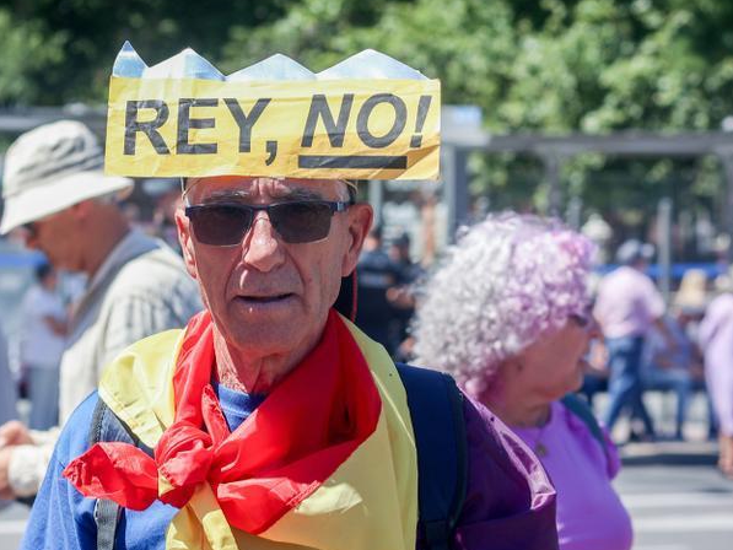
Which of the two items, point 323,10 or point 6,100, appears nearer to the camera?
point 323,10

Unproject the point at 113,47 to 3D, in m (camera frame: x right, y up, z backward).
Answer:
(-5.08, 4.57, -37.97)

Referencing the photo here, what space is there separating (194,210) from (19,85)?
3568cm

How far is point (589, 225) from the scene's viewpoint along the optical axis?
18591 mm

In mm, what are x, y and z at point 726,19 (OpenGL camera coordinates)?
(4339, 3089, -23202)

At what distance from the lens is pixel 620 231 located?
1885 cm

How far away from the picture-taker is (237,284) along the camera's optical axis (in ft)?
8.15

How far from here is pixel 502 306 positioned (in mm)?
3760

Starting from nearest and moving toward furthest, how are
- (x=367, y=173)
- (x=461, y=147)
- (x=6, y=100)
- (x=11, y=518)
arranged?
(x=367, y=173) < (x=11, y=518) < (x=461, y=147) < (x=6, y=100)

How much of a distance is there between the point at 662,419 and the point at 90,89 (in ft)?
69.6

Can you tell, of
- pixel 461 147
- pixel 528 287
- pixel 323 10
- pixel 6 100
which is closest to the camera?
pixel 528 287

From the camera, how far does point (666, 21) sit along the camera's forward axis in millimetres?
24844

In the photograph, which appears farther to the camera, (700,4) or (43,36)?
(43,36)

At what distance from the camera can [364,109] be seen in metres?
2.45

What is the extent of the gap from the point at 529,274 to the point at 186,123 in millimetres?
1462

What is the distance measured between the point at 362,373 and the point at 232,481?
238mm

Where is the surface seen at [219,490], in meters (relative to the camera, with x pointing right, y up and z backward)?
(-0.19, -0.27, -2.39)

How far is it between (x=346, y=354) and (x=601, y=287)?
15.4 meters

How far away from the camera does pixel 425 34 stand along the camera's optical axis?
2562 centimetres

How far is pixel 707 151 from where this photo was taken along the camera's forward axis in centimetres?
1767

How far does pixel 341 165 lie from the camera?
2.44 m

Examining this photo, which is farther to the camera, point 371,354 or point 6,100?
point 6,100

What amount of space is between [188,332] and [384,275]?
38.3 feet
